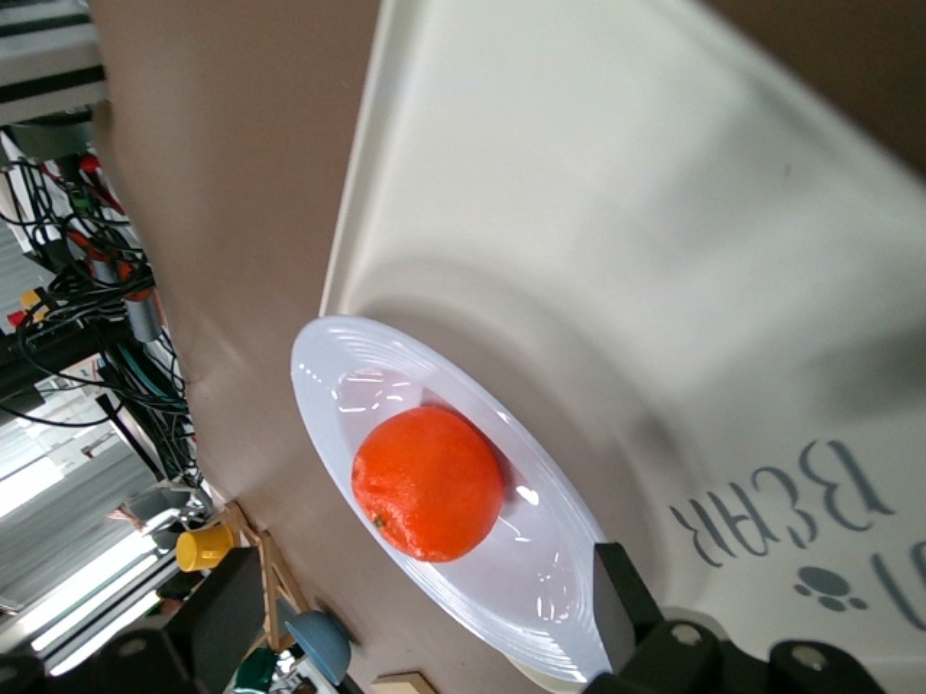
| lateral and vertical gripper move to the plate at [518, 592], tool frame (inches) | right 1.6, then down 3.4 |
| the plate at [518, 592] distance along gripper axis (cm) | 12.8 |
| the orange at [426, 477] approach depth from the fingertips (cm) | 8.2 |
